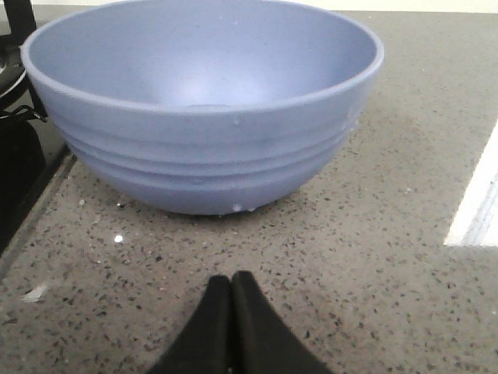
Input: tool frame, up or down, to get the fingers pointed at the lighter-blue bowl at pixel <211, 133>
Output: up
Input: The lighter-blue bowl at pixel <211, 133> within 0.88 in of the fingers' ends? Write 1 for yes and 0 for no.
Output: 0
